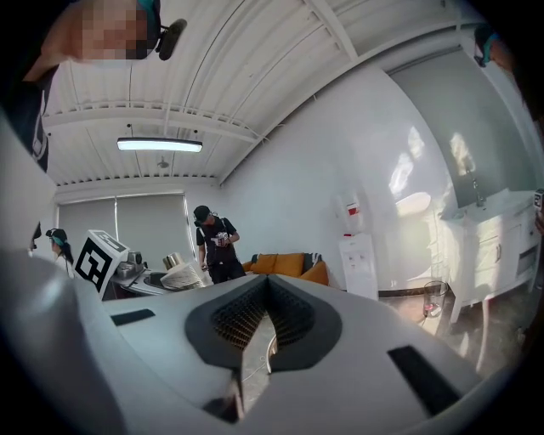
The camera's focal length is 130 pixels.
Prompt: What depth would a depth sensor at the camera report for the spot at (218,262) in metres?
Response: It's roughly 1.47 m from the lens.

Prompt: Find the distance between the spot at (314,110) and the camera. (in metres)
Response: About 1.50 m from the camera.

Prompt: Find out if the spot at (280,200) is farther than 1 m from the camera
Response: yes

Prompt: Does the spot at (342,248) appear deeper in the image than the spot at (318,229)?
Response: no

Prompt: What is the true 3D distance from the spot at (242,178) to the spot at (318,229) in metres?
Response: About 2.03 m apart.

Prompt: In this picture, how far from the camera is the spot at (242,178) in metres?
Response: It's roughly 2.86 m from the lens.

Prompt: What's the distance from my viewpoint to the spot at (212,179) in metres?
Response: Close to 3.44 m.

Prompt: Distance, the spot at (218,262) to the spot at (314,110) in metres?
Response: Around 2.43 m.

